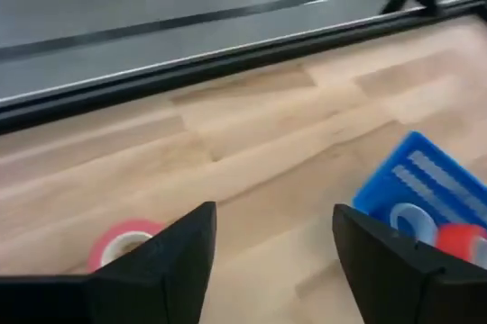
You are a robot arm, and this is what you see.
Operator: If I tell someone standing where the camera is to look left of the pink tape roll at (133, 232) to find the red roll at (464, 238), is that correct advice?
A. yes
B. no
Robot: B.
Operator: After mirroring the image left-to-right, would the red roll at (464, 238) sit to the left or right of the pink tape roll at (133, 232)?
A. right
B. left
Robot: B.
